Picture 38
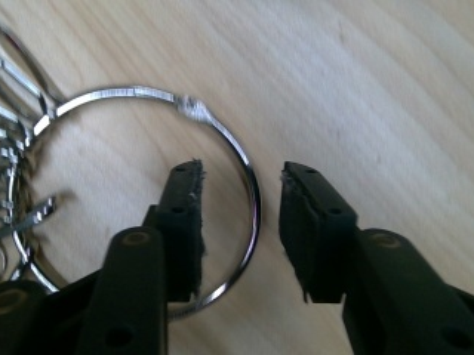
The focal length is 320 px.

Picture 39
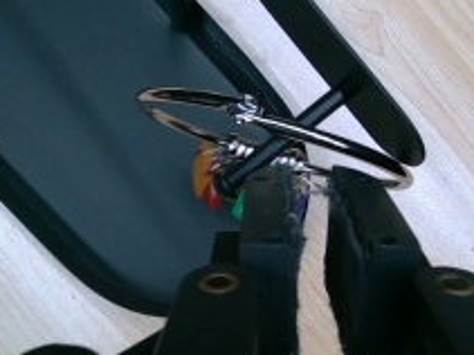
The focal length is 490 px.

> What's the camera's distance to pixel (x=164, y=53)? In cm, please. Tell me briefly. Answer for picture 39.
30.6 cm from the camera.
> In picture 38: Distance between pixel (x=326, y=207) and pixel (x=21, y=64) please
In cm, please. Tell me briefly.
roughly 10.9 cm
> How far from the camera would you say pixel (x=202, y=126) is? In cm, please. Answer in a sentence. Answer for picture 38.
Pixel (x=202, y=126) sits about 11.4 cm away.
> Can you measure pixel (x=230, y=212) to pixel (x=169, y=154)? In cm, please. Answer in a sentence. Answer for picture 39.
That's roughly 5.2 cm.
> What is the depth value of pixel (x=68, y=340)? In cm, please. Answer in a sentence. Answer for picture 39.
It's roughly 30.1 cm from the lens.
